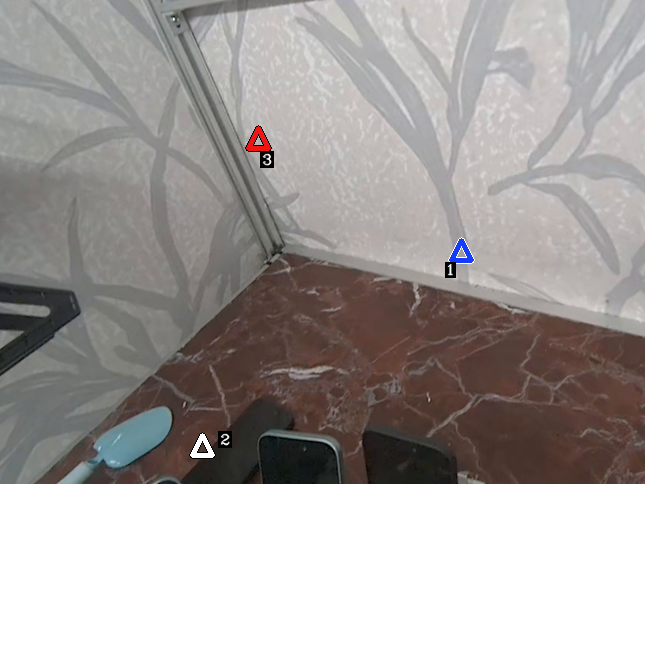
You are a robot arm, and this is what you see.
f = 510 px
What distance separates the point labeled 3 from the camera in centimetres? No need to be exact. 84
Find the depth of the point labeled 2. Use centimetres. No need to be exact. 61
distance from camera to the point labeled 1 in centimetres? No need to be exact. 68
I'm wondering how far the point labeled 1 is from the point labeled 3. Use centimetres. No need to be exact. 36
